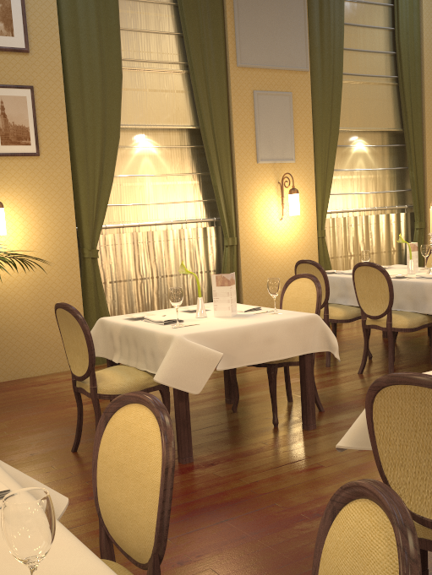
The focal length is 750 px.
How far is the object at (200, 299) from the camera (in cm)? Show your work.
Edges: (181, 261), (201, 317)
Real span ~ 37.9 cm
Span in pixels = sqrt((201 - 181)**2 + (317 - 261)**2) = 59 px
Distance from the camera = focal length * real span / span in pixels = 750 * 37.9 / 59 = 481.8 cm
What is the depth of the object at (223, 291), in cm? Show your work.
Edges: (224, 273), (225, 317)
Real span ~ 27.9 cm
Span in pixels = sqrt((225 - 224)**2 + (317 - 273)**2) = 44 px
Distance from the camera = focal length * real span / span in pixels = 750 * 27.9 / 44 = 475.6 cm
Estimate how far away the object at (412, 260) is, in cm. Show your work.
Edges: (412, 242), (412, 273)
Real span ~ 29.5 cm
Span in pixels = 273 - 242 = 31 px
Distance from the camera = focal length * real span / span in pixels = 750 * 29.5 / 31 = 713.7 cm
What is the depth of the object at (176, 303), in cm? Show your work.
Edges: (175, 287), (175, 327)
Real span ~ 24.3 cm
Span in pixels = 327 - 287 = 40 px
Distance from the camera = focal length * real span / span in pixels = 750 * 24.3 / 40 = 455.6 cm
